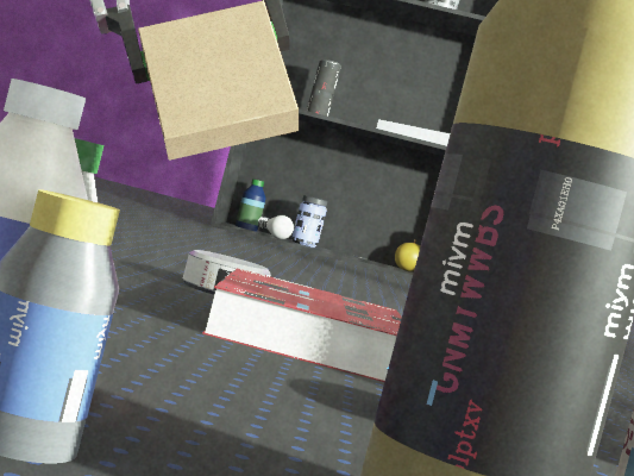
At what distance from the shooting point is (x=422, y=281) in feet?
1.222

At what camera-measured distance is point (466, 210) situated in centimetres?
36.0

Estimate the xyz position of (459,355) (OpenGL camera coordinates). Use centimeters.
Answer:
(4.6, -3.8, -35.4)

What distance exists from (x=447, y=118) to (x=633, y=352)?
932 mm

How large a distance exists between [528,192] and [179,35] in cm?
41.1

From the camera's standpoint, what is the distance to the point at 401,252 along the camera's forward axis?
2.558 meters

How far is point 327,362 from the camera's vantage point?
772 mm

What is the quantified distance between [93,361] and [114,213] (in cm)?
5.3

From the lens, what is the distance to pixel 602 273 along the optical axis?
35.1 centimetres

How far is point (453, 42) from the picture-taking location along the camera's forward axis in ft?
8.669

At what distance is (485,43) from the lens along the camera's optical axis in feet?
1.214

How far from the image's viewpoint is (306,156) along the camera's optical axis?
2.662 m

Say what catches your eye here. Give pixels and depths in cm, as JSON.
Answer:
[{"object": "book", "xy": [305, 324], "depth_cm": 77.1}, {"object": "box", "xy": [218, 80], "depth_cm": 69.1}, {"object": "bottle", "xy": [44, 333], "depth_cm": 36.2}]

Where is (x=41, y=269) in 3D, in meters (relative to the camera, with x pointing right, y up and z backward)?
(-0.094, -0.011, -0.362)
